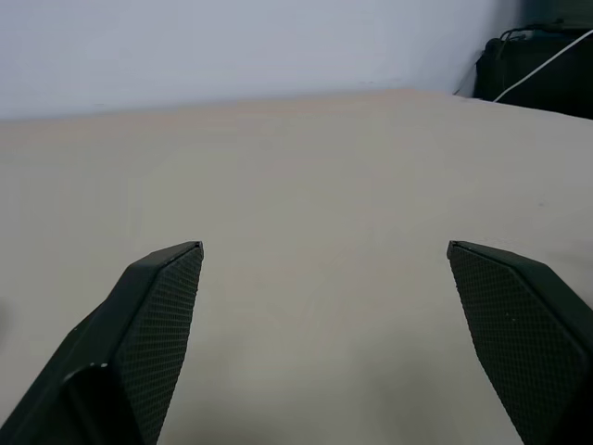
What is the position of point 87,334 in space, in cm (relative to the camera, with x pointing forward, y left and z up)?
(5.9, 3.5, -1.8)

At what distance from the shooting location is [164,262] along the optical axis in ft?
0.256

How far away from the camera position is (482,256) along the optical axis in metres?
0.087

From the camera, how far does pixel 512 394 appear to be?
74 mm

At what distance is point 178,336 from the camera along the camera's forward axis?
8.2cm

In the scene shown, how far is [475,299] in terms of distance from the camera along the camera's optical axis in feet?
0.292

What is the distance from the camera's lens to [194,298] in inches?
3.82

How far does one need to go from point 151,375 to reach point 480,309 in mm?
74

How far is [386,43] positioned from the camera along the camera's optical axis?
0.869 metres

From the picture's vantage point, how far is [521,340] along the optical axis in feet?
0.230

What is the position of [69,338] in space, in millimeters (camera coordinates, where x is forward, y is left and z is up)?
(60, 38, -19)

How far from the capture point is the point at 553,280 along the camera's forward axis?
71mm

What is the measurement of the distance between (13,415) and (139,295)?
24 millimetres

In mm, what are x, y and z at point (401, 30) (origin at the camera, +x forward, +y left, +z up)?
(873, -250, 471)
